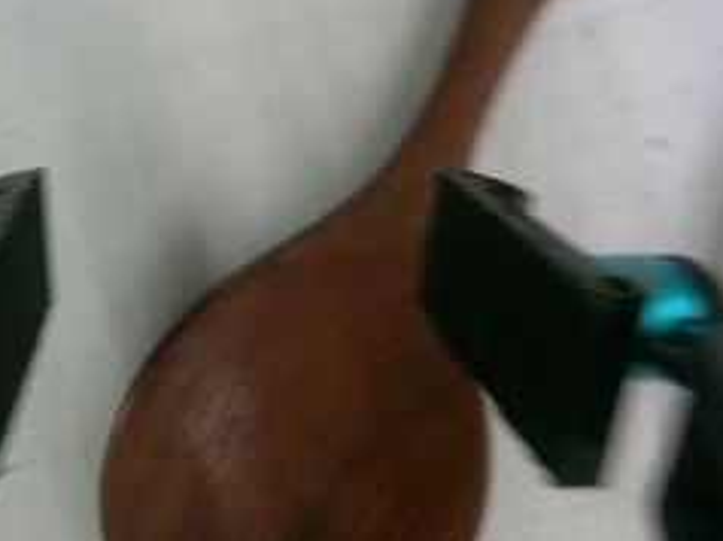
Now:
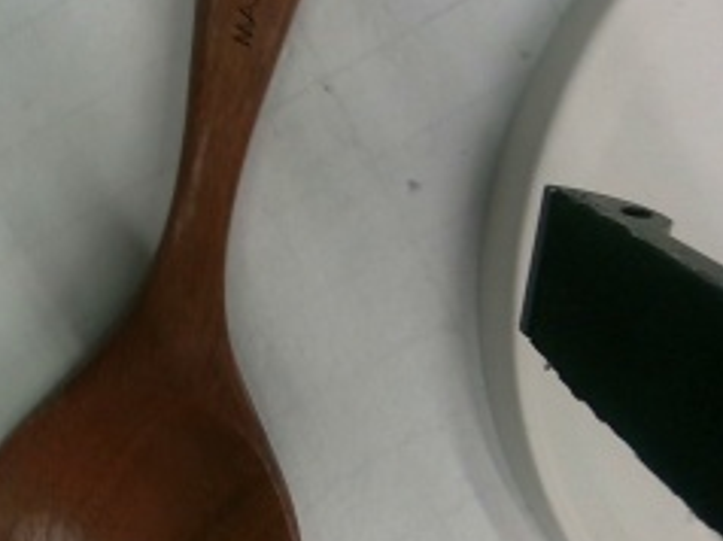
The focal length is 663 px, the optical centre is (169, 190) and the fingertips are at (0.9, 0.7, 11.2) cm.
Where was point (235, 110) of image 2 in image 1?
[510, 15]
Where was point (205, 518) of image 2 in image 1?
[388, 417]
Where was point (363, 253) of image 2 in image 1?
[594, 197]
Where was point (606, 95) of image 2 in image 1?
out of view
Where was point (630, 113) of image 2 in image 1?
out of view
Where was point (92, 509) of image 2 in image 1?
[277, 382]
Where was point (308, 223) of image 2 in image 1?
[541, 156]
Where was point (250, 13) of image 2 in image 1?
out of view
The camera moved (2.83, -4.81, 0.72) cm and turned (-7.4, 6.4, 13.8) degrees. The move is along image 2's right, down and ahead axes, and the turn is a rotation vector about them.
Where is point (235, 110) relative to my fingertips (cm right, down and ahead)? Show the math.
Same point in image 1: (510, 15)
Lens distortion: small
With the camera's turn undone = (510, 15) rotated by (7.4, -6.4, -13.8) degrees = (375, -138)
Parallax in y = -138 - 110 = -248 px
Pixels from centre = -138 - 190 = -328 px
Depth = (focal length × move down - pixels from centre × move ahead) / parallax = (663 × (-4.81) - (-328) × 0.72) / (-248) = (-3189.03 - (-236.16)) / (-248) = -2952.87 / (-248) = 11.9 cm
Right of the camera = (x - centre x) × depth / focal length = (235 - 169) × 11.9 / 663 = 1.2 cm
Down from the camera = (y - centre y) × depth / focal length = (110 - 190) × 11.9 / 663 = -1.4 cm
Offset = (right, down, depth) - fingertips = (1.2, -1.4, 11.9) - (0.9, 0.7, 11.2) = (0.3, -2.1, 0.7) cm
Is that point where the fingertips would close? maybe
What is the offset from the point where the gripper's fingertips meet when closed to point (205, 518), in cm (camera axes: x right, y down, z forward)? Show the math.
Same point in image 1: (388, 417)
Lens distortion: small
With the camera's turn undone = (388, 417) rotated by (7.4, -6.4, -13.8) degrees = (338, 274)
Parallax in y = 274 - 518 = -244 px
Pixels from centre = 274 - 190 = 84 px
Depth = (focal length × move down - pixels from centre × move ahead) / parallax = (663 × (-4.81) - 84 × 0.72) / (-244) = (-3189.03 - 60.48) / (-244) = -3249.51 / (-244) = 13.3 cm
Right of the camera = (x - centre x) × depth / focal length = (205 - 169) × 13.3 / 663 = 0.7 cm
Down from the camera = (y - centre y) × depth / focal length = (518 - 190) × 13.3 / 663 = 6.6 cm
Offset = (right, down, depth) - fingertips = (0.7, 6.6, 13.3) - (0.9, 0.7, 11.2) = (-0.2, 5.9, 2.1) cm
Is that point where the fingertips would close? no
